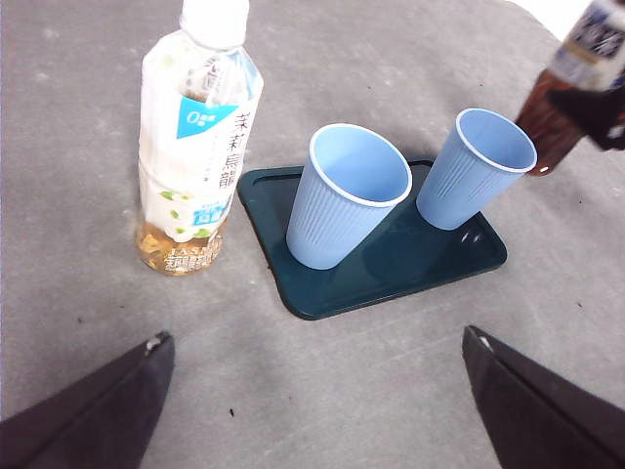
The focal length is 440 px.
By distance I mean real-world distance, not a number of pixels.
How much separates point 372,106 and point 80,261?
0.397m

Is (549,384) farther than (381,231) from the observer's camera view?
No

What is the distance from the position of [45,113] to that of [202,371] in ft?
0.911

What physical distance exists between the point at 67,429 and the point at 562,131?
0.484 meters

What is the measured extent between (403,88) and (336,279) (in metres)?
0.361

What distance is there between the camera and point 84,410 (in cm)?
8.3

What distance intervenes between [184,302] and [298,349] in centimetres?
9.5

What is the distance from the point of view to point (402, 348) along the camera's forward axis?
0.380 m

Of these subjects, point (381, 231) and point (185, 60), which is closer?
point (185, 60)

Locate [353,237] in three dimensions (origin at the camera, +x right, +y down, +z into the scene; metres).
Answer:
(0.026, 0.002, 0.350)

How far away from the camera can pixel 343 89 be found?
0.583 meters

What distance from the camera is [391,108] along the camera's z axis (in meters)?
0.593

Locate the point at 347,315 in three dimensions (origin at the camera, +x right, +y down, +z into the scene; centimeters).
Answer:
(2.4, 6.9, 38.1)

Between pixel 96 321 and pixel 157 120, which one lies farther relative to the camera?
pixel 96 321

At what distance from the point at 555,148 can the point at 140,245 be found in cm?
40.8

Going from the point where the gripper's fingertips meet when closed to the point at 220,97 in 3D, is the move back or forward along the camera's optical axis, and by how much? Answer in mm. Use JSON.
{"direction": "forward", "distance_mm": 107}

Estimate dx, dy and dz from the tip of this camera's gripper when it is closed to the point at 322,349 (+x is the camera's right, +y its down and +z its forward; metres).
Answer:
(0.001, 0.062, 0.232)

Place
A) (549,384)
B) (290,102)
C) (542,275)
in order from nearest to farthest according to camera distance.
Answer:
(549,384)
(542,275)
(290,102)

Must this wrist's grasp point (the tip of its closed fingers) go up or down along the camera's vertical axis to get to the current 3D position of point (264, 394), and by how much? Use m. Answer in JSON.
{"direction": "down", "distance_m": 0.085}

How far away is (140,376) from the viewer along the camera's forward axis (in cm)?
10.2

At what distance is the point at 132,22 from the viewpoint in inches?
20.43

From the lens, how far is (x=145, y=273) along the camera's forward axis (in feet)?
1.127

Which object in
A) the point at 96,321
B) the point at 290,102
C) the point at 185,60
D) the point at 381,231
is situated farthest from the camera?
the point at 290,102

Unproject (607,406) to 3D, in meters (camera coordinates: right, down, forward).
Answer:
(0.052, 0.031, 0.080)

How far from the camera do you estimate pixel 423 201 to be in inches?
18.59

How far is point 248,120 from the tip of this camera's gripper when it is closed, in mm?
167

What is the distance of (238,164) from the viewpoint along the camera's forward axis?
27.9 cm
